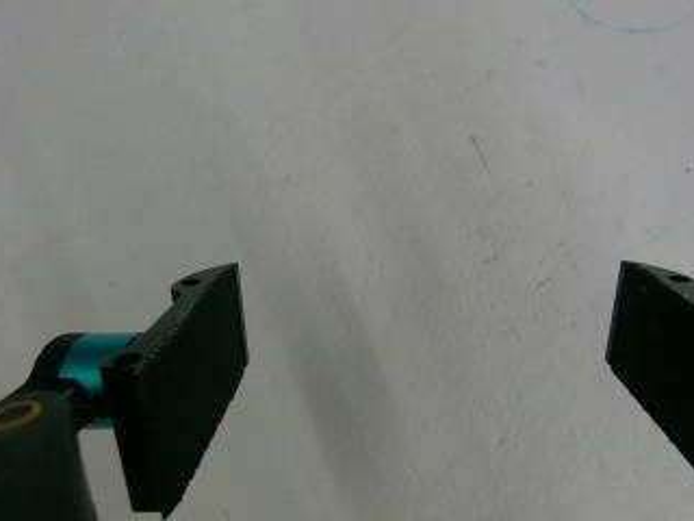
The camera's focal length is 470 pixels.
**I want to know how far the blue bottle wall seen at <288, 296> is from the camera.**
I can't find the blue bottle wall in this picture.

**Find the white table. Give the pixel, then the depth in cm.**
<406, 163>, 17.5 cm

**Can you tell how far the surface at <597, 402> is from the camera?**
around 16.8 cm

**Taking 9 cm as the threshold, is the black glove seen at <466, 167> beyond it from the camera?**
I can't tell, because I don't see any black glove.

